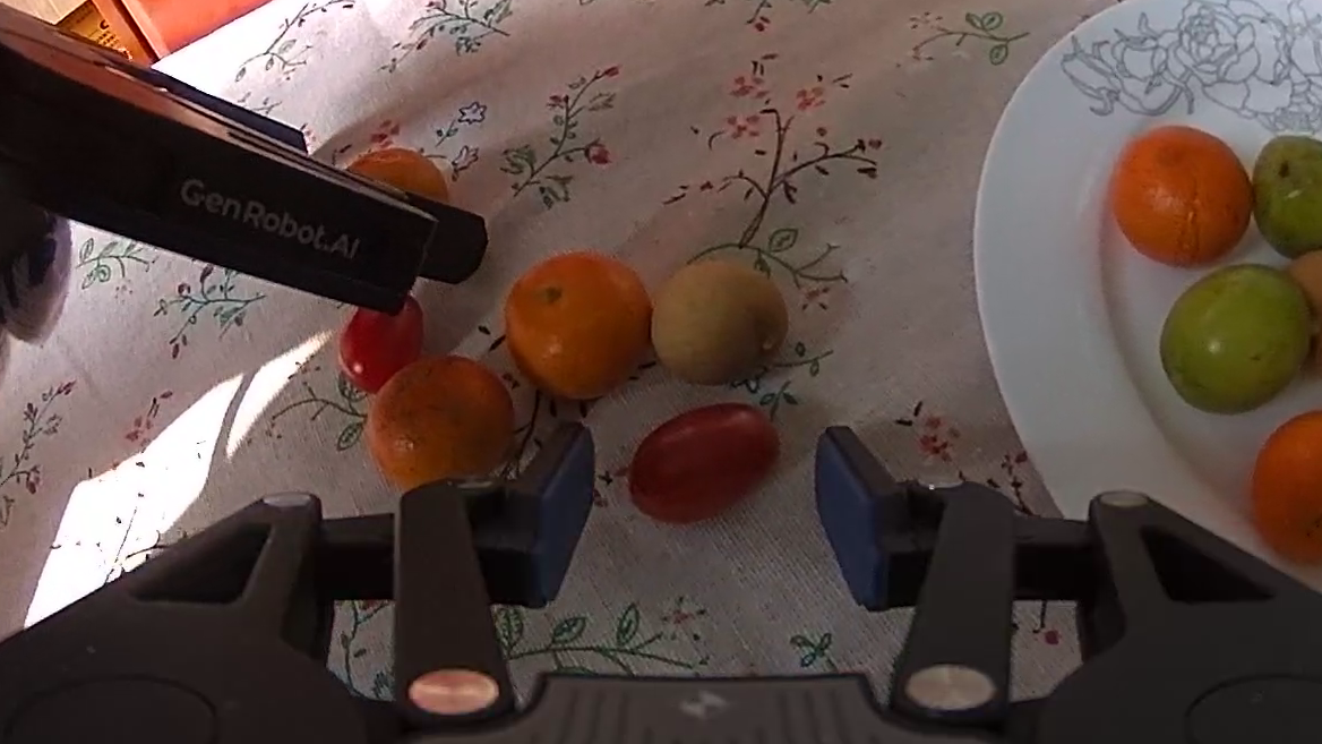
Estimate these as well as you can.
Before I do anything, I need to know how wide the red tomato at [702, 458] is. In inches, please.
0.8
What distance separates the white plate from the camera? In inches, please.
7.9
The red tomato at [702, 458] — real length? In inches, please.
1.2
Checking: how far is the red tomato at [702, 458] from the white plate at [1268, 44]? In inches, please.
7.8
